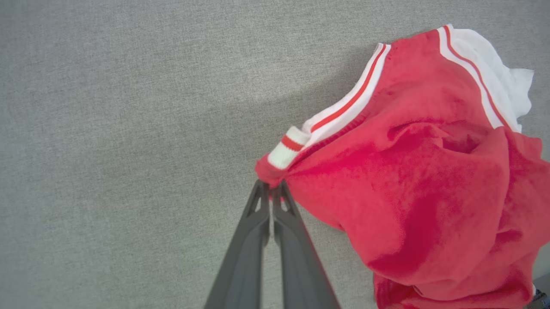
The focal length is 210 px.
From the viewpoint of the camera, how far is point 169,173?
0.605 ft

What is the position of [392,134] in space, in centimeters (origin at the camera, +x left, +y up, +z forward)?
(-9.8, 1.1, 17.3)

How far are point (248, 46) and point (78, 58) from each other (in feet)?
0.524

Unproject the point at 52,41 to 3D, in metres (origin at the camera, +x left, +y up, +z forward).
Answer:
(0.215, 0.104, 0.191)

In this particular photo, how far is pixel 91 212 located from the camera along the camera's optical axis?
0.177 m

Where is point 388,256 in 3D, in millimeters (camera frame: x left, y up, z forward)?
(-91, -86, 165)

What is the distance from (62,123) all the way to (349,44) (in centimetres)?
27.9

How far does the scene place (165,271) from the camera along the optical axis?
0.181 meters

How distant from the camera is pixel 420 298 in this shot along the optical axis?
179 millimetres

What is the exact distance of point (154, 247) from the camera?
0.180m

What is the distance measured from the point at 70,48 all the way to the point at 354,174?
0.283m

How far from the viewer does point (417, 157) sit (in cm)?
16.6

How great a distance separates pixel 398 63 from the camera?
192 millimetres

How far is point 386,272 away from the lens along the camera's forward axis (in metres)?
0.160

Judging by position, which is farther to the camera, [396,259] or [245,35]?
[245,35]

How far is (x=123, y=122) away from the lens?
186 millimetres

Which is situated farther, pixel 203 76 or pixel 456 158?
pixel 203 76

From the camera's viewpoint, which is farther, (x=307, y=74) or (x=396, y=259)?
(x=307, y=74)

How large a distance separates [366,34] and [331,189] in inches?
6.47

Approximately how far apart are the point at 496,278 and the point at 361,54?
0.782ft

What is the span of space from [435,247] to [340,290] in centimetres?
9.6
